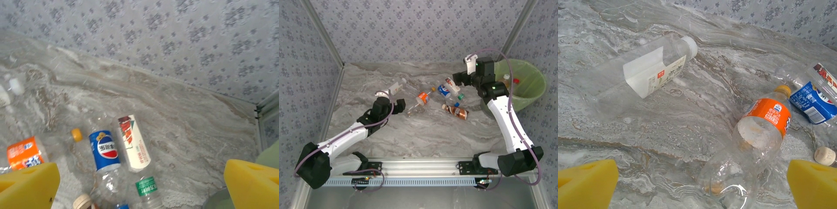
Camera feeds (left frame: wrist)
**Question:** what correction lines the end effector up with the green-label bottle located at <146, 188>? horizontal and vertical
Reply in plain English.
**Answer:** Getting the TCP in line with the green-label bottle located at <146, 188> takes 1.3 cm right and 21.9 cm down.

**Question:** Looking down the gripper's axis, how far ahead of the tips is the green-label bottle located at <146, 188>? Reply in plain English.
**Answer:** The axial distance from the jaws to the green-label bottle located at <146, 188> is 16.2 cm.

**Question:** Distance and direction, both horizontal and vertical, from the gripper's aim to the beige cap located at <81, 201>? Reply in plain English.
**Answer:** Centering the claw on the beige cap located at <81, 201> means moving it 11.1 cm left and 23.0 cm down.

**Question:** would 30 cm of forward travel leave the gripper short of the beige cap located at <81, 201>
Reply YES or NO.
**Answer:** NO

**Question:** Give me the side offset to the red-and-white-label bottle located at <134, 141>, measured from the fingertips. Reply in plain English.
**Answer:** The arm's lateral step to align the jaws with the red-and-white-label bottle located at <134, 141> is 1.3 cm left.

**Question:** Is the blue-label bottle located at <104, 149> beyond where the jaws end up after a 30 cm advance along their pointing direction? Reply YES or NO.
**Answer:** NO

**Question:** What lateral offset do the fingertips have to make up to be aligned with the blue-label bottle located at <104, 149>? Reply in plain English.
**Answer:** The horizontal offset in the image from the tool tip to the blue-label bottle located at <104, 149> is 7.2 cm left.

